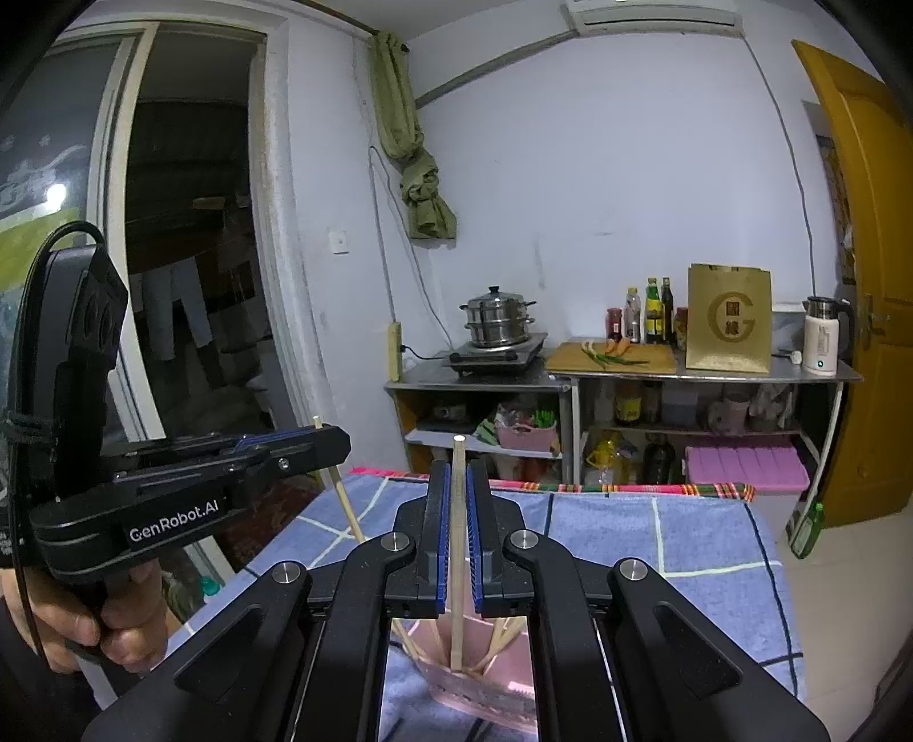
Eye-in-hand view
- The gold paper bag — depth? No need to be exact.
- 30 inches
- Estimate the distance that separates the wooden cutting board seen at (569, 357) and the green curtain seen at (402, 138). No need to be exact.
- 46 inches
